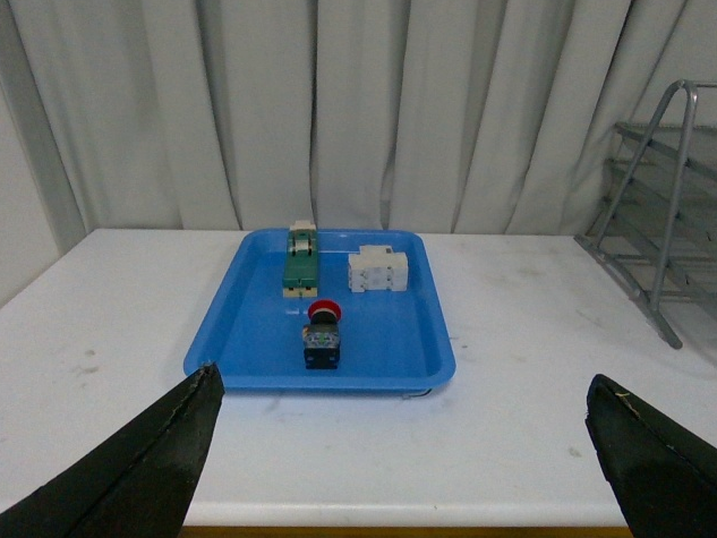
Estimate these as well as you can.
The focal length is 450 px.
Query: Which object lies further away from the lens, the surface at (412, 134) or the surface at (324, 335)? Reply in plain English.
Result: The surface at (412, 134) is farther.
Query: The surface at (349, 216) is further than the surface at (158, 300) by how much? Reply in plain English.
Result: By about 12.8 cm.
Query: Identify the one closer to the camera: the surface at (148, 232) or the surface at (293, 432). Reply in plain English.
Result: It looks like the surface at (293, 432) is nearer.
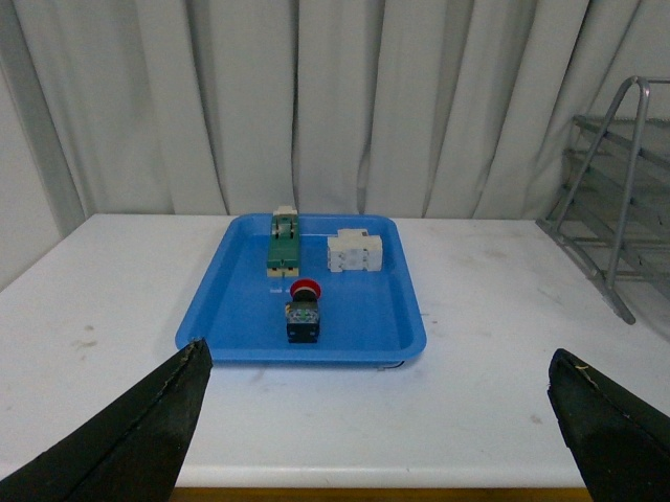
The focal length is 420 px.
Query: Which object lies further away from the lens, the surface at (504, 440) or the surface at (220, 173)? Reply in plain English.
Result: The surface at (220, 173) is farther.
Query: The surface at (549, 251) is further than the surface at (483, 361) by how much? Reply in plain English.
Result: By about 20.9 cm.
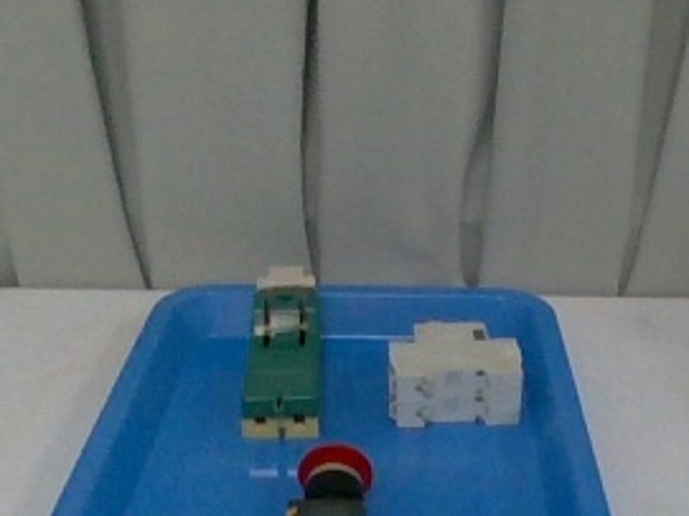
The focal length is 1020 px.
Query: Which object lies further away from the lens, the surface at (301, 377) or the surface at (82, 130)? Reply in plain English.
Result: The surface at (82, 130) is farther.
